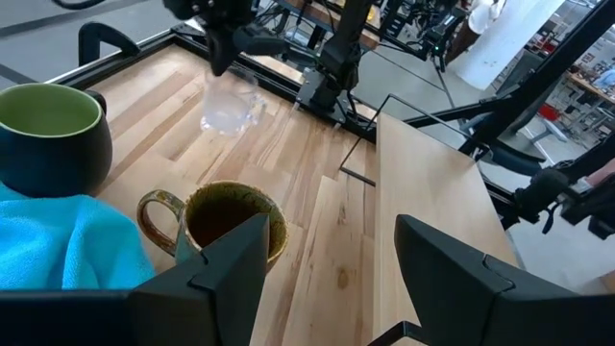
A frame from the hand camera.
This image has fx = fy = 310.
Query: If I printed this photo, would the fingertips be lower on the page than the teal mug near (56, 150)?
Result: yes
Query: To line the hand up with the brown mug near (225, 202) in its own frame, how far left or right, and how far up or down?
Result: 10.2 centimetres left / 8.6 centimetres down
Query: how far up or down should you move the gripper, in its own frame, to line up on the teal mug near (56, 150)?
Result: 2.1 centimetres down
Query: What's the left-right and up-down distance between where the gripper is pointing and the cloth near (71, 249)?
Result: 23.1 centimetres left / 10.5 centimetres down
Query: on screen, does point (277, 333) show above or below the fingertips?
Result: below
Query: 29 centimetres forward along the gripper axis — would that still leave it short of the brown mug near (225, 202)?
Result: no
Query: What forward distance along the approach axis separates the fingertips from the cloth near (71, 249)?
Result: about 14.6 centimetres
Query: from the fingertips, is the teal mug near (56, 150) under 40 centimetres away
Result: yes
